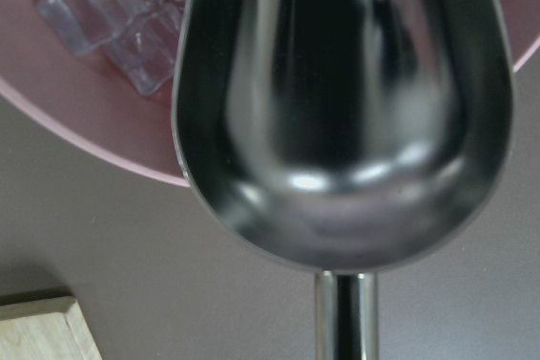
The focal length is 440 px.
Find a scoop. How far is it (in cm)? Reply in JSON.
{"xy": [342, 113], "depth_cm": 13.0}
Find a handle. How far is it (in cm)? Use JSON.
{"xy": [346, 299], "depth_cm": 10.7}
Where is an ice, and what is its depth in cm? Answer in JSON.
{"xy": [83, 10], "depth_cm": 15.4}
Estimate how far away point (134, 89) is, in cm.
17.3
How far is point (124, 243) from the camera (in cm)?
25.6
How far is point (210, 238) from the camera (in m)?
0.259
